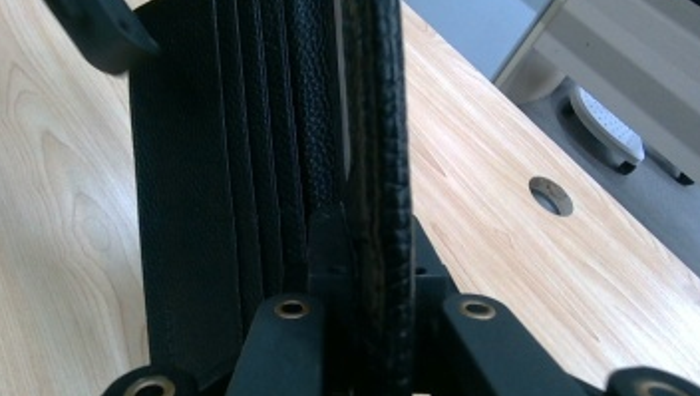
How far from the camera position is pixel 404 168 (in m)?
0.07

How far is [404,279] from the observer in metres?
0.07

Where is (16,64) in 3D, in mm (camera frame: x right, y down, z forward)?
(-240, -96, 298)

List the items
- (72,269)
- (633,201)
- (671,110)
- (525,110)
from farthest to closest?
(525,110)
(633,201)
(671,110)
(72,269)

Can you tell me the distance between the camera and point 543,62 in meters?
1.60

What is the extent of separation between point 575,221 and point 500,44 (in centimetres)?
115.4

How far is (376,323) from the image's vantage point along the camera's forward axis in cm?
7.1

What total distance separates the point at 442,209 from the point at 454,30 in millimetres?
1315

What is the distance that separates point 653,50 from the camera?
3.797ft

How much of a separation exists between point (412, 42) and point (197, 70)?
0.42m

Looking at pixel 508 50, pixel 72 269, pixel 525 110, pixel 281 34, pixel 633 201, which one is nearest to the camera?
pixel 281 34

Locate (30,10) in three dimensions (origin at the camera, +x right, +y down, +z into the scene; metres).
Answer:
(-0.259, -0.152, 0.338)

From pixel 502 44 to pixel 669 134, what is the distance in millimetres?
531

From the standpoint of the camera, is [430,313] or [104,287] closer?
[430,313]

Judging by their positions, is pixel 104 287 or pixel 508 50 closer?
pixel 104 287

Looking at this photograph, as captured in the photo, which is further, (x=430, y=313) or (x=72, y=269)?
(x=72, y=269)

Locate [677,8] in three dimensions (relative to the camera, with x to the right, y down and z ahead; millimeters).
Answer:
(779, -451, 1094)

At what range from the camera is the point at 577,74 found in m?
1.31

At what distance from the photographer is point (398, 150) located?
0.07 m

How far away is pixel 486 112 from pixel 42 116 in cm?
41.7

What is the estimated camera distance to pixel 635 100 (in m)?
1.23

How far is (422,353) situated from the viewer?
76mm

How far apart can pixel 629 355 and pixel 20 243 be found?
1.373 feet
